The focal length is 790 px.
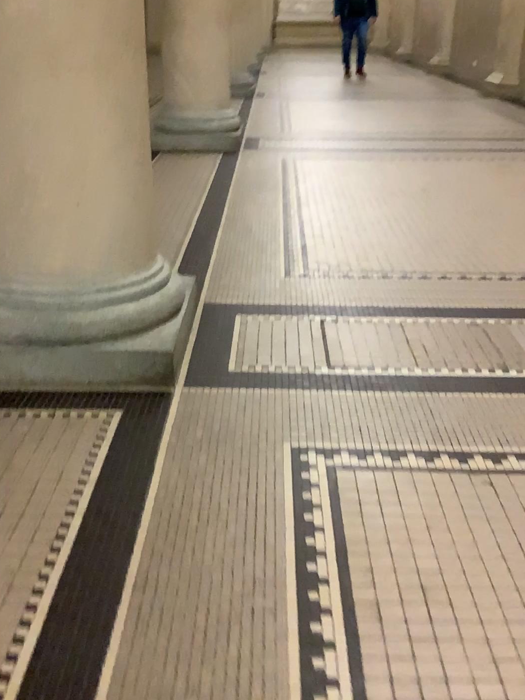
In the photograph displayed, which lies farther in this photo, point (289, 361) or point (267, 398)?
point (289, 361)

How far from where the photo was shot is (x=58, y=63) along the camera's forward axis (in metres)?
2.02

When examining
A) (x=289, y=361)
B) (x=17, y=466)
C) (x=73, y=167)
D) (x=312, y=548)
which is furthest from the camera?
(x=289, y=361)

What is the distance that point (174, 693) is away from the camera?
1.25 m

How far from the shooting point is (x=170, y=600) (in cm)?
144

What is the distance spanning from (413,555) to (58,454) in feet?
2.83

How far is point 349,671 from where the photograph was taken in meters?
1.30

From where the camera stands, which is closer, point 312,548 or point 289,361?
point 312,548

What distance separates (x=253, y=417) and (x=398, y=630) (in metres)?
0.81

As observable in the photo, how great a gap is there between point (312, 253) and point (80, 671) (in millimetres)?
2478

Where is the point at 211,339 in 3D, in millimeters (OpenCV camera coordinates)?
(-165, -35, 2578)

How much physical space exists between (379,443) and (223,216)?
2353mm

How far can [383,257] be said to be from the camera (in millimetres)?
3496

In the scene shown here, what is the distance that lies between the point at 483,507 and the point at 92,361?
3.64 feet

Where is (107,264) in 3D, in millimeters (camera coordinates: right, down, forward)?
(-449, -247, 2292)

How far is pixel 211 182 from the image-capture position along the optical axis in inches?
185

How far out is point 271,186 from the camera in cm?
465

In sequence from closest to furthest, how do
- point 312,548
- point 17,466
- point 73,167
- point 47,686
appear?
point 47,686
point 312,548
point 17,466
point 73,167

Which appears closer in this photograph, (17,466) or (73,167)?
(17,466)

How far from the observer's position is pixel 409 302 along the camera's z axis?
294 cm

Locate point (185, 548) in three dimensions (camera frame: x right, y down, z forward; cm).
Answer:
(-15, 39, 158)

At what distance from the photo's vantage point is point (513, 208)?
14.3 ft

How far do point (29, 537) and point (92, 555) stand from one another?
0.15m
